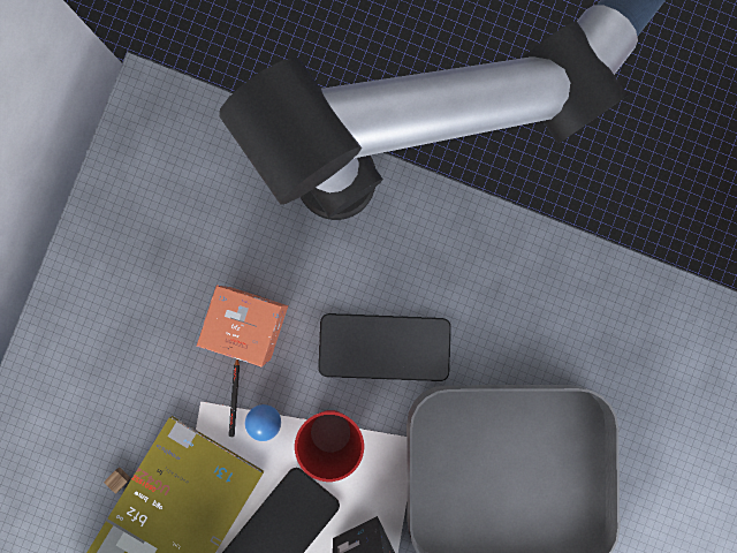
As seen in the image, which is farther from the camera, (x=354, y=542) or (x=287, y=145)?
(x=354, y=542)

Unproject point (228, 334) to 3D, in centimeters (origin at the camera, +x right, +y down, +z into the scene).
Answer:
(-15.0, 6.2, 92.3)

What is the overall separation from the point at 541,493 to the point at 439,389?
7.29 inches

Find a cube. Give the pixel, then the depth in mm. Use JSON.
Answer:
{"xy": [116, 480], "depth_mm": 1010}

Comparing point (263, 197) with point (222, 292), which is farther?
point (263, 197)

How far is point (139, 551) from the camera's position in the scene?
3.313 feet

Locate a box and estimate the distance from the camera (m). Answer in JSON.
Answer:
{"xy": [242, 325], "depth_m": 0.923}

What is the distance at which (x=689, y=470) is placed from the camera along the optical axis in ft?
3.45

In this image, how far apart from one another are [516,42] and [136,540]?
4.386ft

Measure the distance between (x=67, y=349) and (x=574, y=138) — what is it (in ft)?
4.04

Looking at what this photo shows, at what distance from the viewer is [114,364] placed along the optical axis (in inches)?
40.70

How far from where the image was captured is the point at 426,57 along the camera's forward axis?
1872 millimetres

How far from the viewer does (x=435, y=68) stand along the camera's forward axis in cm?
187.2

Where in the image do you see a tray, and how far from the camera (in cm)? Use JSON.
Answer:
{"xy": [513, 470], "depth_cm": 104.1}

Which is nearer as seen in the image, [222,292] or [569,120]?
[569,120]

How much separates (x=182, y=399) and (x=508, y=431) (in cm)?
39.6

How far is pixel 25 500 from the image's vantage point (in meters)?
1.03

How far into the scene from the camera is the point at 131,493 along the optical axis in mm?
1012

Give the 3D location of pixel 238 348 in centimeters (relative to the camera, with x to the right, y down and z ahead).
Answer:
(-13.9, 7.7, 92.2)

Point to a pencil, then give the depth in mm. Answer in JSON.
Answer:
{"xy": [234, 399], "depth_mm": 1028}

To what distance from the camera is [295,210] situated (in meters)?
1.05
